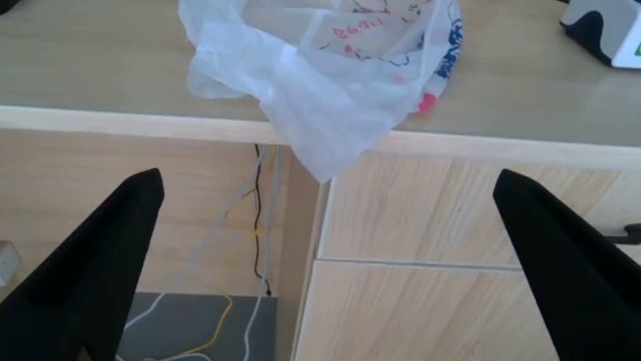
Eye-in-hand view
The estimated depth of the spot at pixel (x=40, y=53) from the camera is 338 millimetres.
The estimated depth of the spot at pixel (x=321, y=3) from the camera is 463 millimetres.
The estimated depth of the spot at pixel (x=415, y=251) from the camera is 392 millimetres.
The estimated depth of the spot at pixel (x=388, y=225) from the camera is 367 millimetres.
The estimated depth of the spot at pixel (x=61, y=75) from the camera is 316 millimetres.
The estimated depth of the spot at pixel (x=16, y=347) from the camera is 66 millimetres.
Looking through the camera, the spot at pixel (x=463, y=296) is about 445 millimetres away.
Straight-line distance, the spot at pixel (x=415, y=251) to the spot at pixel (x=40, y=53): 359 millimetres.
